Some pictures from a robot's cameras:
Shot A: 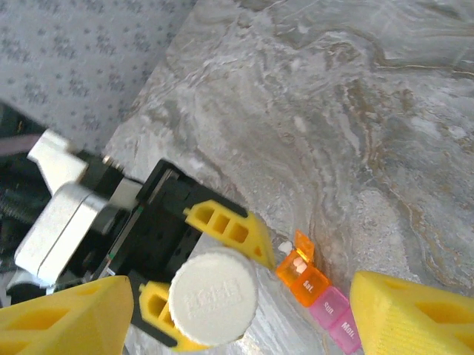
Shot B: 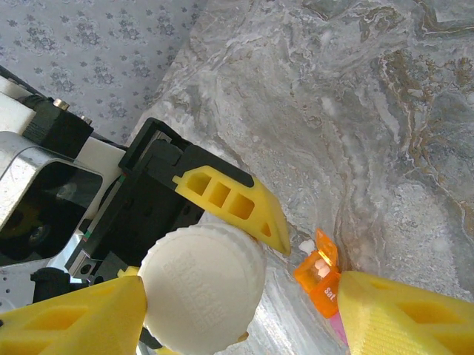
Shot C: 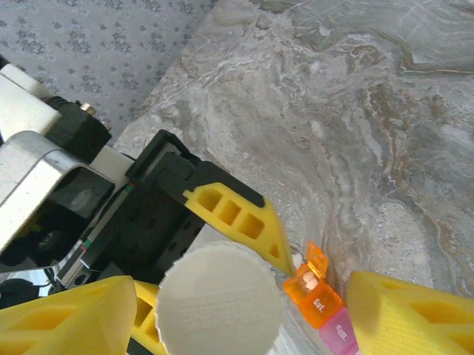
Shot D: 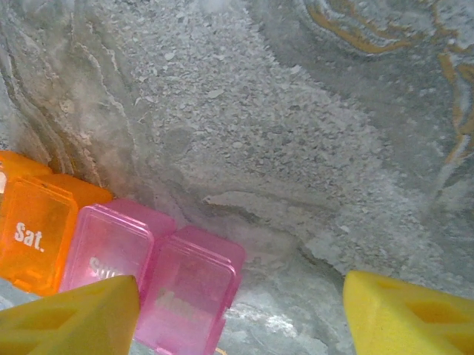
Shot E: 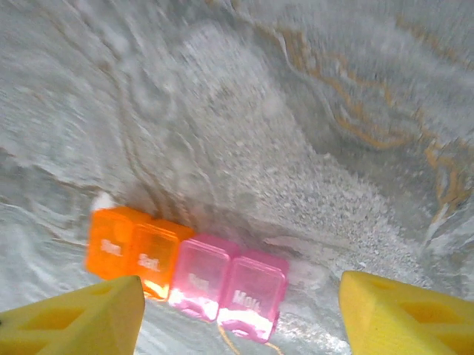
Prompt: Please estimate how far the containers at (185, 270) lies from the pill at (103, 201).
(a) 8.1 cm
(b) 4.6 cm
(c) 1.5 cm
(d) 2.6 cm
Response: a

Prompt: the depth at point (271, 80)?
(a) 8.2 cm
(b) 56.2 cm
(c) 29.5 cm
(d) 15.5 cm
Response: d

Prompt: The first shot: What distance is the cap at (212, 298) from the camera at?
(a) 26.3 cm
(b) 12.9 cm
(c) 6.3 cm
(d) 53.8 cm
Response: b

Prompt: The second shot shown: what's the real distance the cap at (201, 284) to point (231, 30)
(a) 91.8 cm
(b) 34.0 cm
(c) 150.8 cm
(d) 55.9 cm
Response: d

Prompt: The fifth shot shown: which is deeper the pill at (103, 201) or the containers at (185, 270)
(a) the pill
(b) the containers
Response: a

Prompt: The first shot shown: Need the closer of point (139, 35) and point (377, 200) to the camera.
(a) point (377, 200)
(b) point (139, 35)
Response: a

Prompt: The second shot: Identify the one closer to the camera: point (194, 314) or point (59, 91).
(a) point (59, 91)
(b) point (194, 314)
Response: b

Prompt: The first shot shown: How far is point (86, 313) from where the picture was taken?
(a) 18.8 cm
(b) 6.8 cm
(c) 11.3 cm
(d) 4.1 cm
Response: b

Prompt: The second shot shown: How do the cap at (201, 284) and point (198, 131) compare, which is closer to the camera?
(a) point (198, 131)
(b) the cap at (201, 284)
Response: b

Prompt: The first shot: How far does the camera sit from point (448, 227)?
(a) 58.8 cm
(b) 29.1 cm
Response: b

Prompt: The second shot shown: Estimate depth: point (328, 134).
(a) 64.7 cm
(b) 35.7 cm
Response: b

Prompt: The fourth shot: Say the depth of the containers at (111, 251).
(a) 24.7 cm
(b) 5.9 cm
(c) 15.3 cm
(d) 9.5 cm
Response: d

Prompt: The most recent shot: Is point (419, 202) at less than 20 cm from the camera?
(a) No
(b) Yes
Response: b

